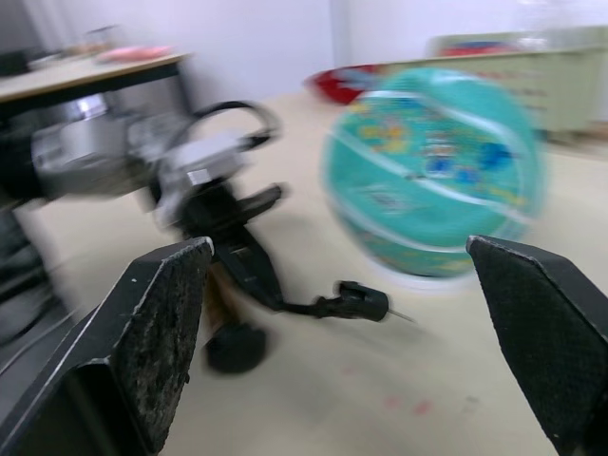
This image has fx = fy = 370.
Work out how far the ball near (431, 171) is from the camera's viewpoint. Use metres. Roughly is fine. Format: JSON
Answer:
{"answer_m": 0.28}
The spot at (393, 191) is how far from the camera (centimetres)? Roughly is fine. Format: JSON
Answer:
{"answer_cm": 28}
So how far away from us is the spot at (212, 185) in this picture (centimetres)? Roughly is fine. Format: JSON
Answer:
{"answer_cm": 27}
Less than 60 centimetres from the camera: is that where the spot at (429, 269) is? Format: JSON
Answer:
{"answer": true}
